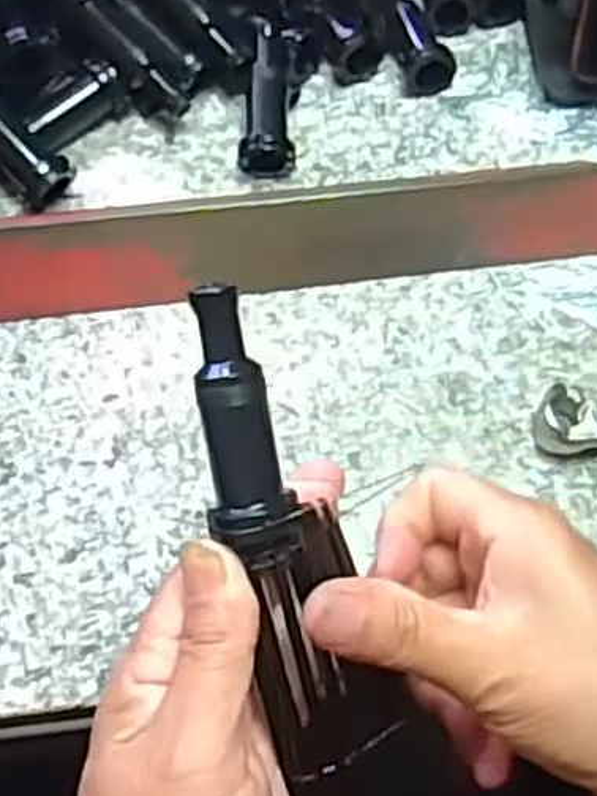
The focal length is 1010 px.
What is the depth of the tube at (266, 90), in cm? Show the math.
Edge pixels: (267, 19), (266, 179)
True size ≈ 6.8 cm
Apparent size = √((267 - 266)² + (179 - 19)²) = 160 px
Distance = focal length · true size / apparent size = 1010 · 6.8 / 160 = 42.9 cm
